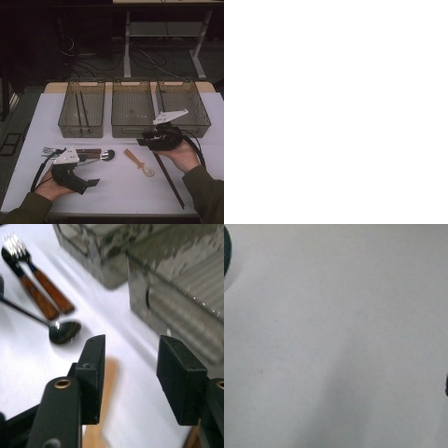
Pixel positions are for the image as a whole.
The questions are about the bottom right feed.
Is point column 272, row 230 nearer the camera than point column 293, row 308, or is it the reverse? point column 293, row 308
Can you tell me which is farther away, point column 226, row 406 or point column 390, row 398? point column 390, row 398
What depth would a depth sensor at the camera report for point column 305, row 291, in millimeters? 175 mm
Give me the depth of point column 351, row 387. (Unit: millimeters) 152 mm
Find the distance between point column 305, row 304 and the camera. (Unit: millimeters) 171 mm
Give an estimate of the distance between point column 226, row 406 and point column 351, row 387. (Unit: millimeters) 55 mm
